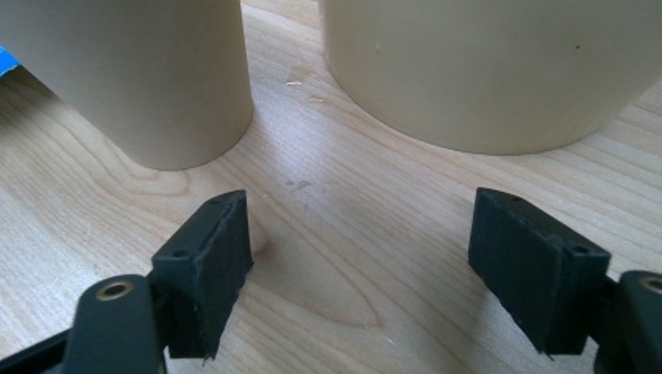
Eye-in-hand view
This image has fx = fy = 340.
Query: So how far away from us is the small cup located at (147, 80) in this picture? No need to be exact. Spell it out.
Result: eight centimetres
Query: Which is farther from the spot the photo was taken from, the point at (219, 282) or the large container located at (501, 70)?
Result: the large container located at (501, 70)
Query: The large container located at (501, 70) and the small cup located at (147, 80): distance? No need to be exact. Spell it out.
Result: nine centimetres
Query: How far do you reckon the point at (199, 39) is from the point at (28, 106)? No need to be exact. Spell it out.
Result: ten centimetres
Query: camera to the point at (253, 217) distance pls
No need to be exact. Spell it out.
Result: eleven centimetres
Query: camera to the point at (266, 309) distance pls
No need to be exact. Spell it out.
Result: ten centimetres
Query: What's the straight distance from the point at (580, 142) over to the point at (219, 282)? No need to be exact. Spell it out.
Result: thirteen centimetres
